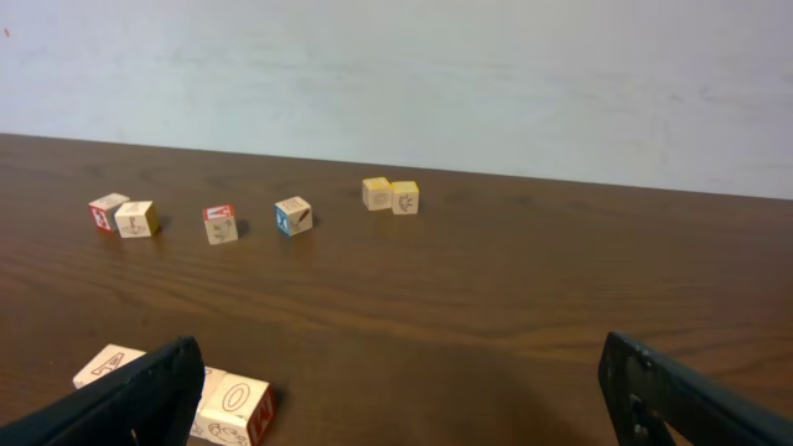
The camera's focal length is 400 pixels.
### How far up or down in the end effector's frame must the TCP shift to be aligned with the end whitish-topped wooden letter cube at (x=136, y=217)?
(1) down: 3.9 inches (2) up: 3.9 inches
(1)

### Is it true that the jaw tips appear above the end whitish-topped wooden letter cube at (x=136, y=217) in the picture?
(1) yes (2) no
(2)

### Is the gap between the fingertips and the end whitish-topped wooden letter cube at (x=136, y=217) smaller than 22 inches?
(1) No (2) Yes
(2)

